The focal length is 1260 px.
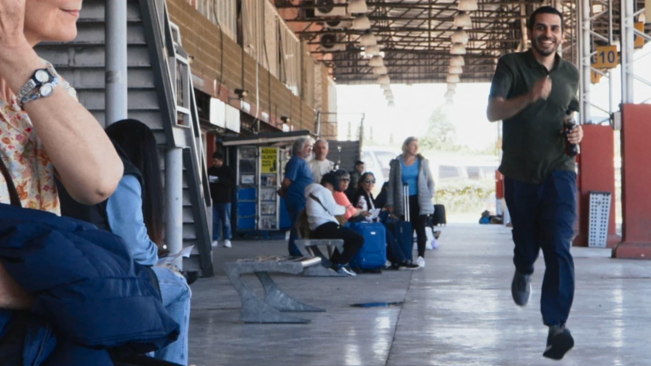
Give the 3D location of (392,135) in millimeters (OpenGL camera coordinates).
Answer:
(3988, 2829, -75251)

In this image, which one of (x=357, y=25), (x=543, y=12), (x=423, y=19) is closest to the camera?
(x=543, y=12)

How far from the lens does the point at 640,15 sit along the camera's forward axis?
984 inches

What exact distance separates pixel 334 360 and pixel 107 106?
4.33 meters

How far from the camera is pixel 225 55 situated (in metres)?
27.0

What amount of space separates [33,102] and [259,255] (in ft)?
57.2

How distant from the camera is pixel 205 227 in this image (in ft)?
45.4

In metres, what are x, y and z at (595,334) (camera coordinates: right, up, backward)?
(1.71, -0.96, -8.05)

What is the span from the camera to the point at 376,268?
1549 cm

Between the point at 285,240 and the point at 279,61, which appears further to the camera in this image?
the point at 279,61

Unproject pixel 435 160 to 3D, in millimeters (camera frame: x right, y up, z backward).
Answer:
(5956, 1235, -68696)

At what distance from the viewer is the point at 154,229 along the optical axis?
615 cm

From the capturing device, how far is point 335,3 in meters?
40.0

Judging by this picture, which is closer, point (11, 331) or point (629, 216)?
point (11, 331)

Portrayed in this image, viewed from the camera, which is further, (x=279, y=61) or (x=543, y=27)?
(x=279, y=61)

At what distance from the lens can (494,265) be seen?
658 inches

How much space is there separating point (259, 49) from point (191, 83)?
20.8 meters

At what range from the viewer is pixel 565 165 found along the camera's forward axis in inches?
266

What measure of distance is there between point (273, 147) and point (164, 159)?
17329 millimetres

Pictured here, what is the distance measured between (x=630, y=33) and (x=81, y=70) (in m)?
13.2

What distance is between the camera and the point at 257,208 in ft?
93.6

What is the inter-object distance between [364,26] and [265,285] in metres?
29.0

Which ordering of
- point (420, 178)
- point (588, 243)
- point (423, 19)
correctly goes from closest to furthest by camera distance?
point (420, 178) → point (588, 243) → point (423, 19)
